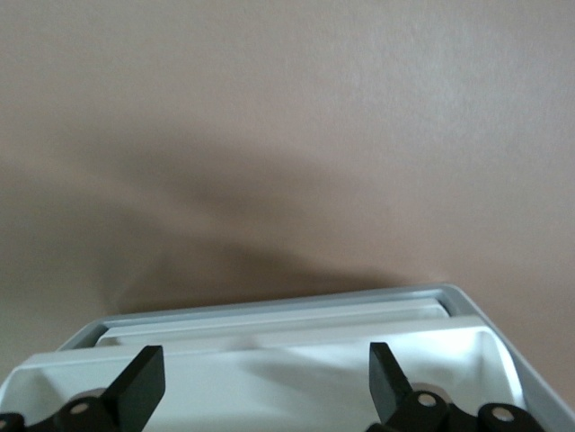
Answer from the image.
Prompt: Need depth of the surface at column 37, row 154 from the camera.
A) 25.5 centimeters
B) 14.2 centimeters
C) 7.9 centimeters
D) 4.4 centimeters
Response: A) 25.5 centimeters

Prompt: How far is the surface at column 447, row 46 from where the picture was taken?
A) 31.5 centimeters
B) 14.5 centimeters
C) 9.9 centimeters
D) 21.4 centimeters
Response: D) 21.4 centimeters

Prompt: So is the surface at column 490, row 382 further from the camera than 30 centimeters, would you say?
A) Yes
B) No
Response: B) No

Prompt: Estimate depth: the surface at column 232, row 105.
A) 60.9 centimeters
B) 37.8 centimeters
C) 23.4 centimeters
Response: C) 23.4 centimeters

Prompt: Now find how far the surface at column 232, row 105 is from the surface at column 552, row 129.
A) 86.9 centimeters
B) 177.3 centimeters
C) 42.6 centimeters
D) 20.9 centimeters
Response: D) 20.9 centimeters

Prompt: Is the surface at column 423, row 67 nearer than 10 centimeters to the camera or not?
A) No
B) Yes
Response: A) No

